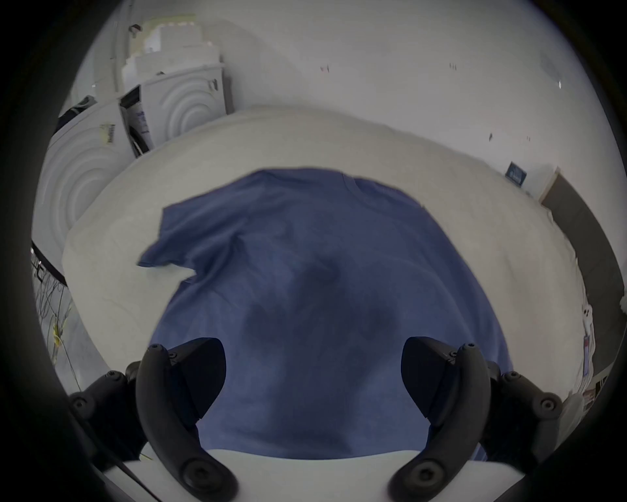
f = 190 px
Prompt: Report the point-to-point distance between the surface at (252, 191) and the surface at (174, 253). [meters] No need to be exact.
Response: 0.16 metres or so.

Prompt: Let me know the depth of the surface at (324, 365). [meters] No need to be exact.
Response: Roughly 0.15 metres.

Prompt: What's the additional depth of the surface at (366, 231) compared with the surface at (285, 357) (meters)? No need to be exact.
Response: Close to 0.10 metres.

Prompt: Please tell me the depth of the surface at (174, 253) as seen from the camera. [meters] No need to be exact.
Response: 0.22 metres, roughly.

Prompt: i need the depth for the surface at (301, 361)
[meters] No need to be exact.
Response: 0.16 metres, roughly.

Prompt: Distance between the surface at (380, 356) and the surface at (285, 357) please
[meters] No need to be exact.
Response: The distance is about 0.10 metres.

